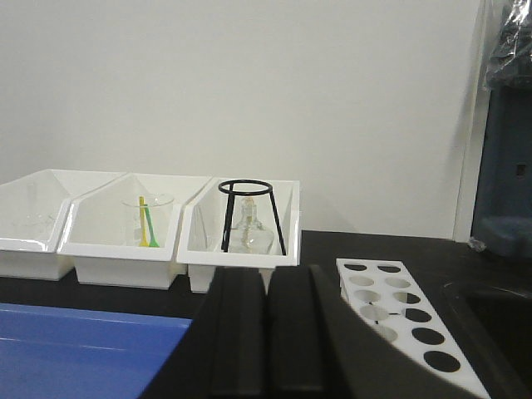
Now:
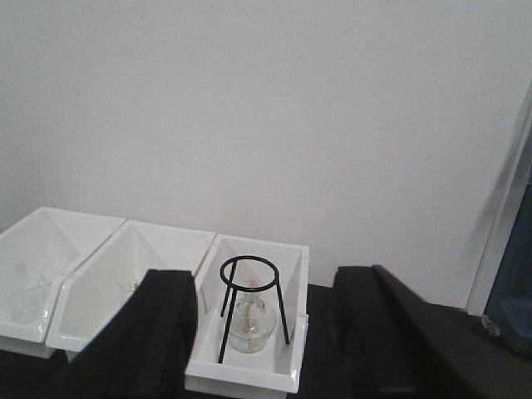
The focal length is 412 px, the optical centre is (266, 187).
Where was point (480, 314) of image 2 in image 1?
[467, 239]
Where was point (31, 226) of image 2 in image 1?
[37, 180]
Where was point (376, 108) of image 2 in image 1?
[348, 50]
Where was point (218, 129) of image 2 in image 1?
[209, 83]
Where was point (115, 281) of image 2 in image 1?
[119, 221]
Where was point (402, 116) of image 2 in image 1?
[372, 55]
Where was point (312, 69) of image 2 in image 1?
[289, 20]
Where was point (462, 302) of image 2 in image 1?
[449, 233]
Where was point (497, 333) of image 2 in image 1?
[483, 247]
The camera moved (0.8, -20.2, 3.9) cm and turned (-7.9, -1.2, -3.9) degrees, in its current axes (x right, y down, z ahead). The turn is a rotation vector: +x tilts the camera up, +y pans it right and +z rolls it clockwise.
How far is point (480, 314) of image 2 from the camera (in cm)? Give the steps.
Same point in image 1: (467, 239)
Lens distortion: small
With the camera's turn undone = (467, 239) rotated by (7.9, 1.2, 3.9) degrees = (474, 196)
Disparity in y = 196 - 314 = -118 px
Pixels from centre = 196 - 187 = 9 px
Depth = (focal length * move down - pixels from centre * move ahead) / disparity = (412 * (-20.2) - 9 * 3.9) / (-118) = (-8322.4 - 35.1) / (-118) = -8357.5 / (-118) = 70.8 cm
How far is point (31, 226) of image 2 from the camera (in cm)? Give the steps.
Same point in image 1: (37, 180)
Lens distortion: small
With the camera's turn undone = (37, 180) rotated by (7.9, 1.2, 3.9) degrees = (48, 108)
Disparity in y = 108 - 226 = -118 px
Pixels from centre = 108 - 187 = -79 px
Depth = (focal length * move down - pixels from centre * move ahead) / disparity = (412 * (-20.2) - (-79) * 3.9) / (-118) = (-8322.4 - (-308.1)) / (-118) = -8014.3 / (-118) = 67.9 cm
